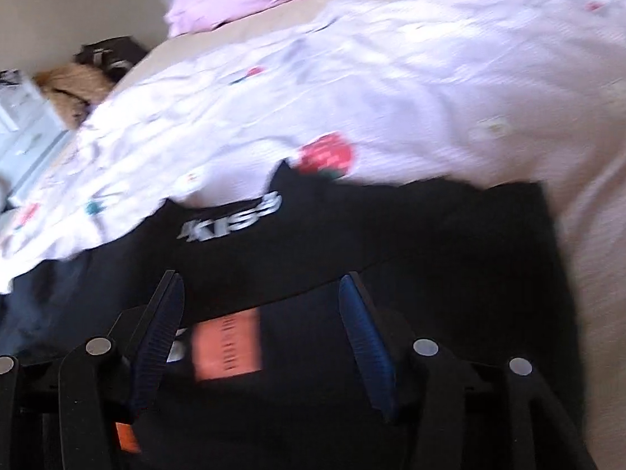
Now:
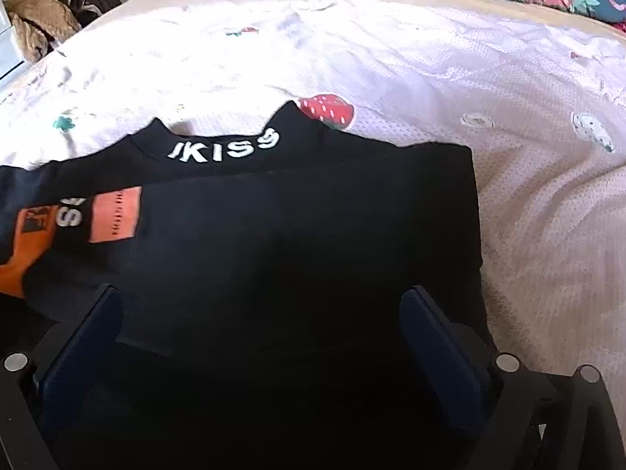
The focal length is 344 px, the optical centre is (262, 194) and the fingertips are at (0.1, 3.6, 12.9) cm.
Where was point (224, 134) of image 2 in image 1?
[232, 201]
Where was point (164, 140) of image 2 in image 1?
[177, 219]
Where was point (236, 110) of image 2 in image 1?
[244, 171]
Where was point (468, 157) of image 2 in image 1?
[471, 192]
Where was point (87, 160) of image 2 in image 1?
[115, 245]
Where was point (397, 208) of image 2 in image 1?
[395, 267]
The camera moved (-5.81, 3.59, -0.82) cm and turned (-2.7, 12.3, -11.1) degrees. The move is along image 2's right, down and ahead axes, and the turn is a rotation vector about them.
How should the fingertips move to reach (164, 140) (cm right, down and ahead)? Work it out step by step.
In image 1: (177, 219)
Lens distortion: small
Without the rotation = (177, 219) rotated by (2.7, -12.3, 11.1) degrees = (92, 178)
Parallax in x = 92 - 164 = -72 px
Pixels from centre = 92 - 262 = -170 px
Depth = (focal length * move right - pixels from centre * move ahead) / parallax = (344 * (-5.81) - (-170) * (-0.82)) / (-72) = (-1998.64 - 139.4) / (-72) = -2138.04 / (-72) = 29.7 cm
Right of the camera ~ -8.8 cm
Down from the camera ~ -4.8 cm
Offset = (right, down, depth) - fingertips = (-8.8, -4.8, 29.7) - (0.1, 3.6, 12.9) = (-8.9, -8.4, 16.8) cm
Between the fingers? no
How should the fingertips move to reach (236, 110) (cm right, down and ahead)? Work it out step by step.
In image 1: (244, 171)
Lens distortion: small
Without the rotation = (244, 171) rotated by (2.7, -12.3, 11.1) degrees = (175, 143)
Parallax in x = 175 - 236 = -61 px
Pixels from centre = 175 - 262 = -87 px
Depth = (focal length * move right - pixels from centre * move ahead) / parallax = (344 * (-5.81) - (-87) * (-0.82)) / (-61) = (-1998.64 - 71.34) / (-61) = -2069.98 / (-61) = 33.9 cm
Right of the camera = (x - centre x) * depth / focal length = (236 - 262) * 33.9 / 344 = -2.6 cm
Down from the camera = (y - centre y) * depth / focal length = (110 - 194) * 33.9 / 344 = -8.3 cm
Offset = (right, down, depth) - fingertips = (-2.6, -8.3, 33.9) - (0.1, 3.6, 12.9) = (-2.7, -11.9, 21.0) cm
Between the fingers? no
